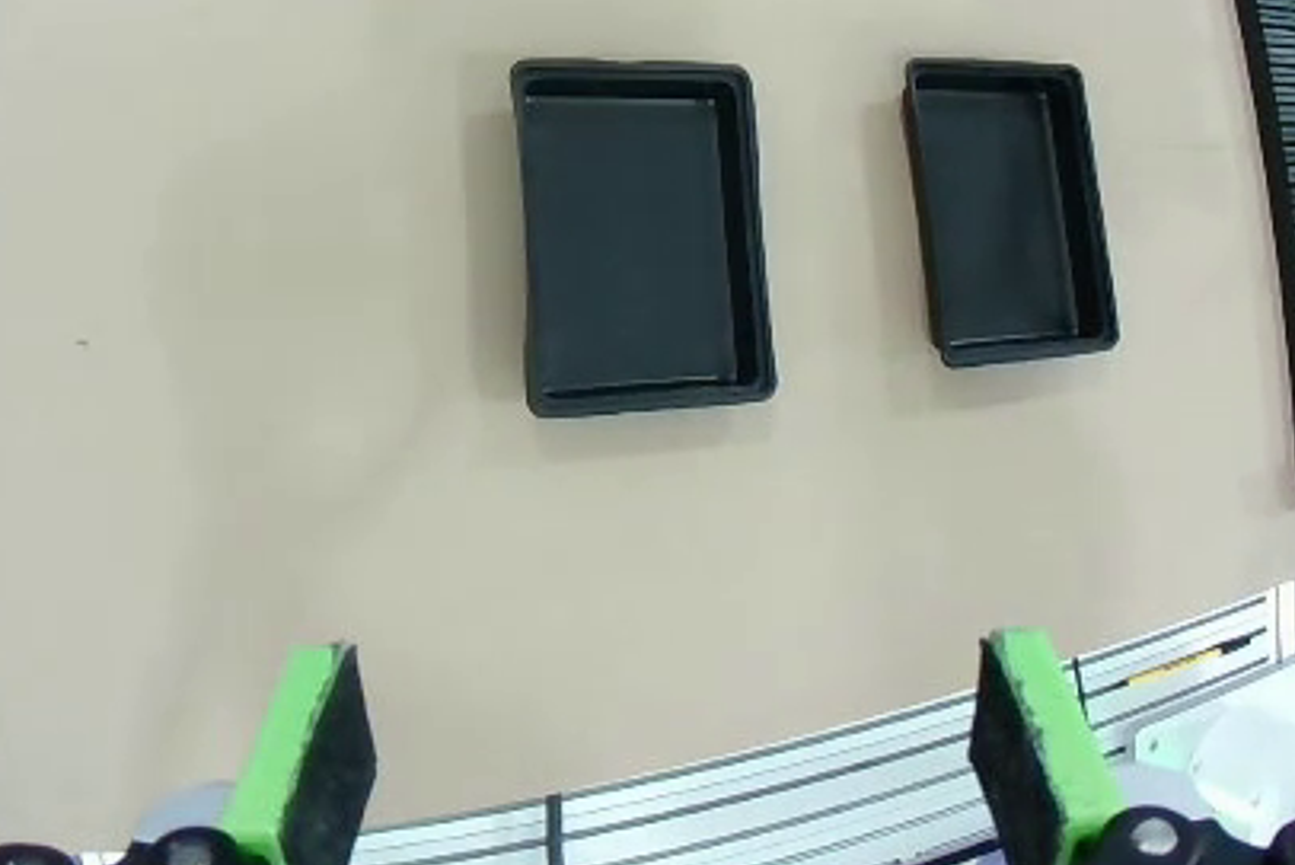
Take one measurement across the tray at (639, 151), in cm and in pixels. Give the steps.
Real size ≈ 13.0 cm
Edges: (529, 240), (761, 228)
Size in pixels = √((761 - 529)² + (240 - 228)²) = 232 px
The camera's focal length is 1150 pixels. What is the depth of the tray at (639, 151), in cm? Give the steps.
Distance from the camera = focal length · real size / size in pixels = 1150 · 13.0 / 232 = 64.4 cm
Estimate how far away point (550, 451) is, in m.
0.620
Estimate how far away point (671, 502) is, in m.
0.639
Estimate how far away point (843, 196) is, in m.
0.688
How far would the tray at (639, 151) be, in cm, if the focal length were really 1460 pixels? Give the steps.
Distance from the camera = focal length · real size / size in pixels = 1460 · 13.0 / 232 = 81.8 cm
